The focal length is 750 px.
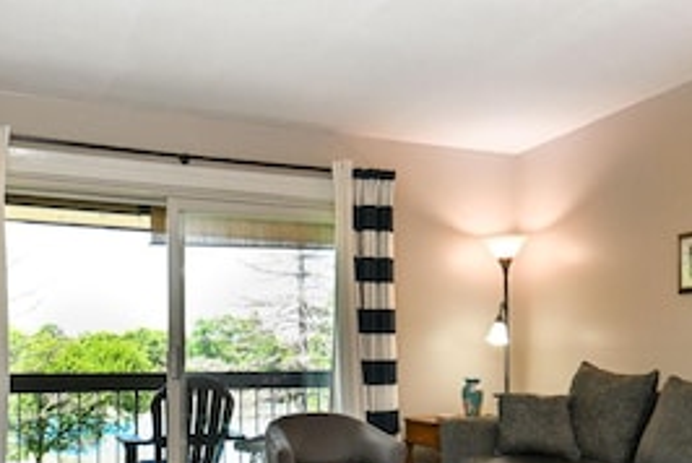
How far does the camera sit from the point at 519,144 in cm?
507

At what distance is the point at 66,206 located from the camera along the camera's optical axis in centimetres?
467

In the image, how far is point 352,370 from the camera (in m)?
4.46

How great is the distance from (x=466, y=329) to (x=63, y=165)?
265cm

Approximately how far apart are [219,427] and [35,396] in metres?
1.56

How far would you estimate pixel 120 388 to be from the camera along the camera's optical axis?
5.03 m

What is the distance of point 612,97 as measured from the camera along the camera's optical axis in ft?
13.7

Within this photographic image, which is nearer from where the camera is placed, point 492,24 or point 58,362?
point 492,24

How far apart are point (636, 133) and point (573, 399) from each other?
1.50 meters

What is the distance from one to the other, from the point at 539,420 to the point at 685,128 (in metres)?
1.65

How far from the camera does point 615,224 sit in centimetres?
434

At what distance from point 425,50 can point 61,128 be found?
198 cm

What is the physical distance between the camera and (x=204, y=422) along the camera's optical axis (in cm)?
423

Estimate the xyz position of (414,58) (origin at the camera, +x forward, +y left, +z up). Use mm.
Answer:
(3660, -320, 771)

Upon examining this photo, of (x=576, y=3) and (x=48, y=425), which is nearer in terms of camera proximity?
(x=576, y=3)

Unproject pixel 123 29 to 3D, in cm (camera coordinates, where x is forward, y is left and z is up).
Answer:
(335, 94, 82)

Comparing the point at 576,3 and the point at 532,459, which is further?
the point at 532,459

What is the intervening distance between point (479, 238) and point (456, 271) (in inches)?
11.6

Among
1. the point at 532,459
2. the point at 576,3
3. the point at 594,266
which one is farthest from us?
the point at 594,266

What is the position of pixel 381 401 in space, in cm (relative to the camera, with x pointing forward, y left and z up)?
(447, -21, -105)

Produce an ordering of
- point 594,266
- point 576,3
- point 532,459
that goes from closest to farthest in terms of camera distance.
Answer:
point 576,3
point 532,459
point 594,266

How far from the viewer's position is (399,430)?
4.51 m

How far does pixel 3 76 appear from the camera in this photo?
3871mm
